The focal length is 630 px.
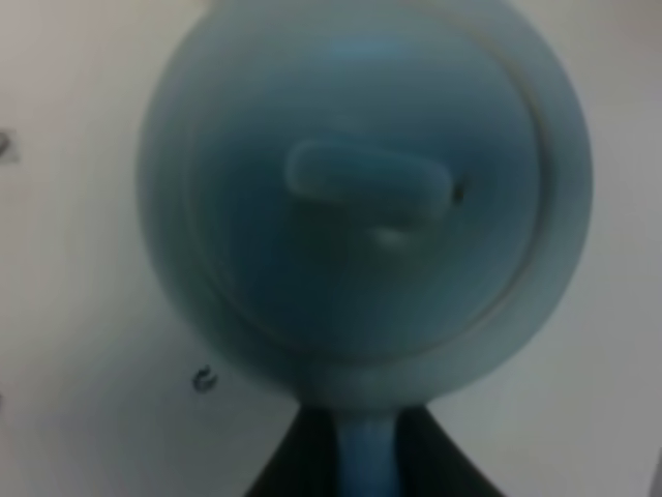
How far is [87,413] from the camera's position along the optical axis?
0.729ft

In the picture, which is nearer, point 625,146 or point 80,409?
point 80,409

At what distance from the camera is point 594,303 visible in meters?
0.305

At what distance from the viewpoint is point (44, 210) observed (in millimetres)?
201

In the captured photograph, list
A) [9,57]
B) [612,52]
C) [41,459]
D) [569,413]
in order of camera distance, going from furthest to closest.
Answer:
1. [569,413]
2. [612,52]
3. [41,459]
4. [9,57]

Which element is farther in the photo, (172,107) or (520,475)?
(520,475)

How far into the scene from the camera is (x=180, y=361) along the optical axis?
231mm

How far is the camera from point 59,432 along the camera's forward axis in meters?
0.220

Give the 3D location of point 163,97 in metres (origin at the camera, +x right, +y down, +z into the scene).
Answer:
(-0.055, -0.050, 0.206)

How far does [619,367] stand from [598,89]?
0.141 meters

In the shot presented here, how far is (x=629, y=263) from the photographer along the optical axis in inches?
12.10

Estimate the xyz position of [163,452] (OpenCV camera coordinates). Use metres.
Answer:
(-0.063, 0.076, 0.237)

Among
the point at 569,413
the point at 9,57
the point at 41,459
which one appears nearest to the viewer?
the point at 9,57

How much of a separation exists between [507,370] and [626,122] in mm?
123

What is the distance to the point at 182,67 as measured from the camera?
0.205 metres

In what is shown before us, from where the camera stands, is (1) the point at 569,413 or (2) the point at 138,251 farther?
(1) the point at 569,413

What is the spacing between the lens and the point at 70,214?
20.4cm

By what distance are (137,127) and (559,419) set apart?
0.796 feet

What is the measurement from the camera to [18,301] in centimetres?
20.4

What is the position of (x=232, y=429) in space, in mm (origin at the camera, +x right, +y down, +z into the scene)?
(-39, 69, 246)

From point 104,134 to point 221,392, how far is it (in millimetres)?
103

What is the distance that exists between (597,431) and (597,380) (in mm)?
31

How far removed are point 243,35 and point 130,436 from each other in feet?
0.479
